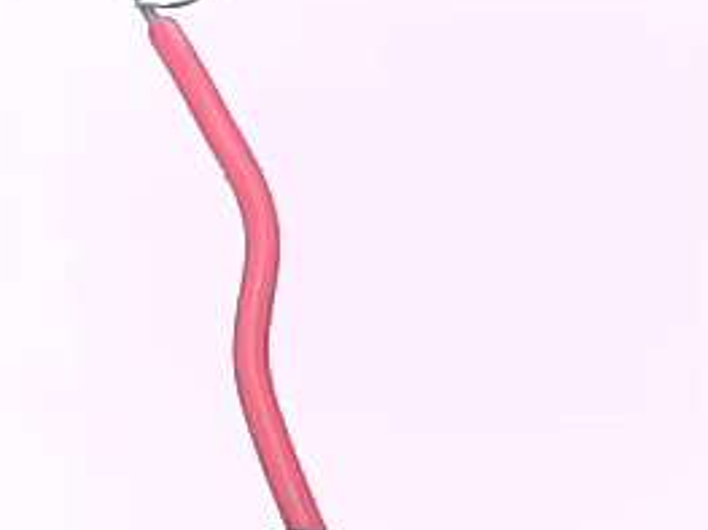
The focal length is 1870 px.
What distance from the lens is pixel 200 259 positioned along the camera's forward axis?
26.6cm

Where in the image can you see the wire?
[249, 278]

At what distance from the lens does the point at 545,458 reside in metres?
0.247

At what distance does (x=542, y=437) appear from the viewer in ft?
0.816

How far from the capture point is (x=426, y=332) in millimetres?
257

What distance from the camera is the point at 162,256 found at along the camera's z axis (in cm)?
26.7

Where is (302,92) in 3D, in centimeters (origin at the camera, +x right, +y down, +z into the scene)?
(-0.8, -2.5, 27.5)

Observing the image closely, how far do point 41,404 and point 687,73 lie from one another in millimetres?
105

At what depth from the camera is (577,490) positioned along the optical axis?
245 mm

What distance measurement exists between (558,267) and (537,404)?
2.0 centimetres

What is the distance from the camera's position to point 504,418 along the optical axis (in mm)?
251

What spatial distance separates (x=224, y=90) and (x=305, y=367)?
0.046 metres

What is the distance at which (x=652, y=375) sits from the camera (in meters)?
0.250

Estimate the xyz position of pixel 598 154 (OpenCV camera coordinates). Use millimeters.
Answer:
(35, -16, 264)

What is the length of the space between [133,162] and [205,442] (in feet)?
0.150
